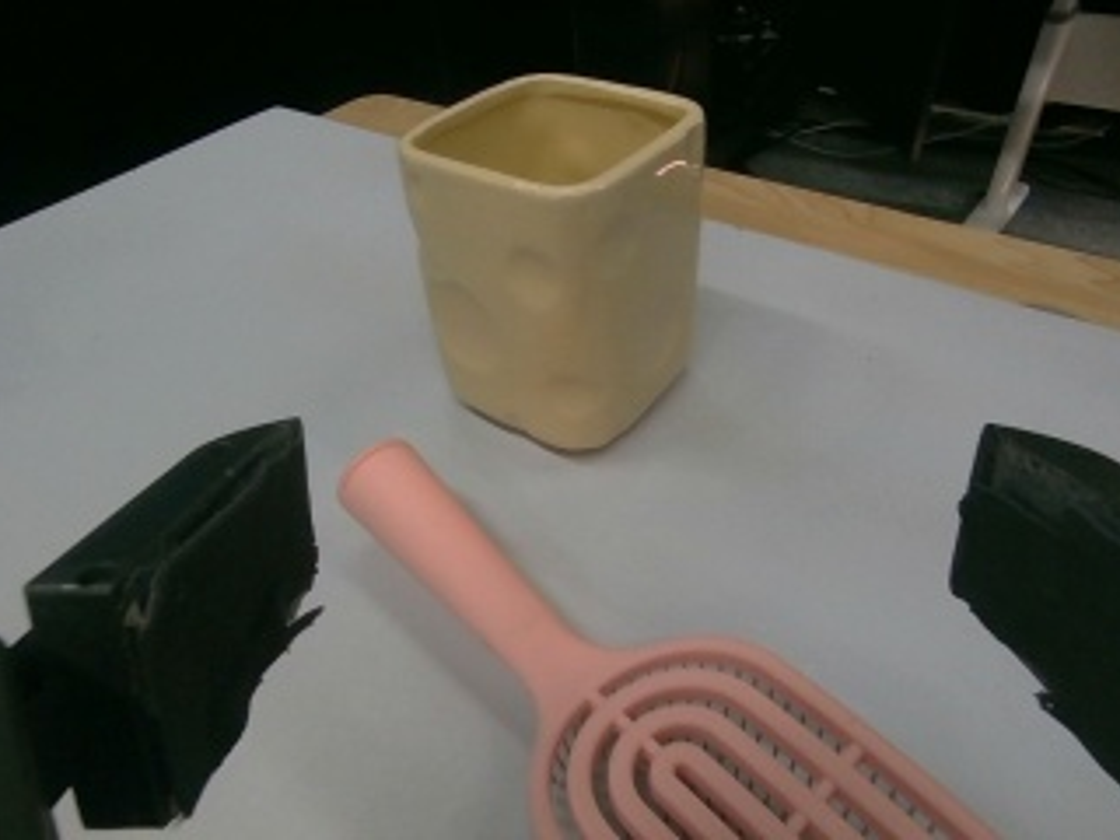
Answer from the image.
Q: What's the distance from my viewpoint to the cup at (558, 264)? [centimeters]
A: 22.7 centimeters
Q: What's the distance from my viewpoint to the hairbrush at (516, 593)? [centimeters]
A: 21.7 centimeters
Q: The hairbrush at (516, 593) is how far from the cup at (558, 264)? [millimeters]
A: 97 millimeters
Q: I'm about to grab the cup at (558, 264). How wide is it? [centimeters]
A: 9.8 centimeters
